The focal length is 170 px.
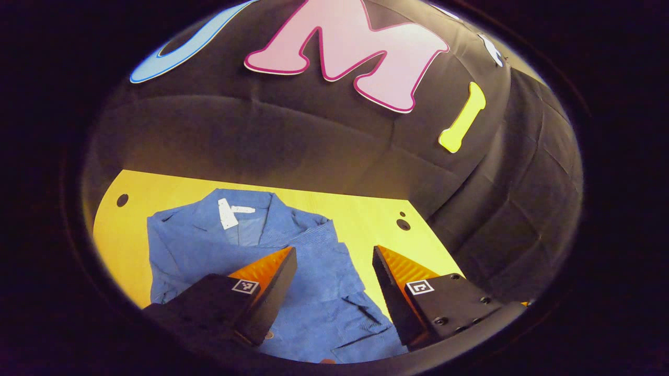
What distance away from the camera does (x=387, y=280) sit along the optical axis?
94 millimetres

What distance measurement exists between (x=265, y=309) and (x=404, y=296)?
0.250ft

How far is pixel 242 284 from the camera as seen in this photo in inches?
2.78

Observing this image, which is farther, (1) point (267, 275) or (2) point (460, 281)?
(1) point (267, 275)

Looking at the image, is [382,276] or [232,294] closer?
[232,294]

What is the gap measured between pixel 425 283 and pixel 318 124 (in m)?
0.34

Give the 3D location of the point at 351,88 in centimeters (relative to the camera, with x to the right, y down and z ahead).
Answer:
(3.3, -23.2, 26.5)

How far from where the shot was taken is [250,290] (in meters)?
0.07

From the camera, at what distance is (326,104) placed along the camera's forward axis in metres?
0.29

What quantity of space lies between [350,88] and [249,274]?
1.162 ft

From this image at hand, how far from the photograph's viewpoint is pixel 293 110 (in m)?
0.28

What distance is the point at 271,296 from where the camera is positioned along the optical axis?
7.5cm

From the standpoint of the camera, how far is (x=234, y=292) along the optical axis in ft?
0.20

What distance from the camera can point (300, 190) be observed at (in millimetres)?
474

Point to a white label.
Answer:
(227,214)

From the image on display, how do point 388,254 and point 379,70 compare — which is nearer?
point 388,254

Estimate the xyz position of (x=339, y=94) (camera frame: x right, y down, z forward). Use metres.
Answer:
(0.010, -0.218, 0.274)

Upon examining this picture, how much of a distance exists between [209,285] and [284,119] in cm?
32.5
